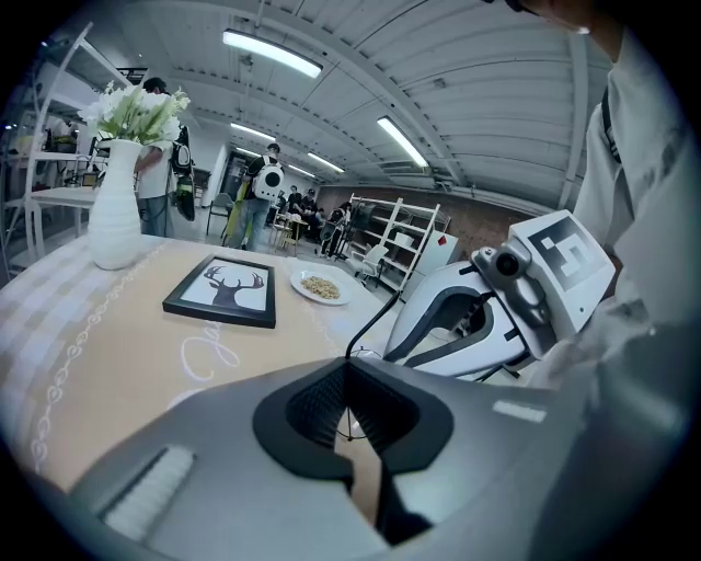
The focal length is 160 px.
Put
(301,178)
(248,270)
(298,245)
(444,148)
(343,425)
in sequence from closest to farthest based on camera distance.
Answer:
(343,425), (248,270), (444,148), (298,245), (301,178)

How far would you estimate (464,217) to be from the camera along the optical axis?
2849 mm

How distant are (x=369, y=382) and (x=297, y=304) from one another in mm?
244

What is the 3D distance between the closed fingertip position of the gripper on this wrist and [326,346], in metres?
0.131

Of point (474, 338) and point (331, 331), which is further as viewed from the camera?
point (331, 331)

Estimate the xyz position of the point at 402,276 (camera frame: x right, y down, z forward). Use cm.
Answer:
(129.7, 2.8, 349.3)

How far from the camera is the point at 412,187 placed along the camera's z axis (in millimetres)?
3891

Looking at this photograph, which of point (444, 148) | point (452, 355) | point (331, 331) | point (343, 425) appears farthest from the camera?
point (444, 148)

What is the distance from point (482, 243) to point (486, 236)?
0.176 meters

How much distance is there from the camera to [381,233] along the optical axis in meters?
4.093

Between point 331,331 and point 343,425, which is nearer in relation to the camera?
point 343,425

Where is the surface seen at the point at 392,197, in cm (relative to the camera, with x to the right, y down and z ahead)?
(139.9, -221.7, 432.7)

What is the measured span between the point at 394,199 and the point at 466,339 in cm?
486.6

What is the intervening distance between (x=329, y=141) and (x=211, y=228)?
3.506m

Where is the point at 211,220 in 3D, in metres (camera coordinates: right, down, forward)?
(-3.347, -1.391, 3.415)

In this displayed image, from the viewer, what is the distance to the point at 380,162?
11.860 ft

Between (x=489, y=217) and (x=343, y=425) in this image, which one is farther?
(x=489, y=217)

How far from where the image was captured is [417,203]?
12.231ft

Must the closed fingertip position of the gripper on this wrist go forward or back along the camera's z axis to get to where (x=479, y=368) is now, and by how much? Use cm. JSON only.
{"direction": "back", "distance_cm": 2.5}

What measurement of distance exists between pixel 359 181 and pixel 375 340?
5945 mm

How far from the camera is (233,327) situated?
18.8cm

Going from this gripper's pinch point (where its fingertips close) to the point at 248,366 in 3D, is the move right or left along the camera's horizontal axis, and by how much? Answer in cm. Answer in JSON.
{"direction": "left", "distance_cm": 11.0}

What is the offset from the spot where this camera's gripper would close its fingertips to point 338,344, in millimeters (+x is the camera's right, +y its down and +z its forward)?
(-15, 53, 130)

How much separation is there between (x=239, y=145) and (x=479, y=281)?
23.679 ft

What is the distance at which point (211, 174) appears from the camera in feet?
12.744

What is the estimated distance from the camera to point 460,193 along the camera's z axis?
108.36 inches

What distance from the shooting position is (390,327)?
1.141ft
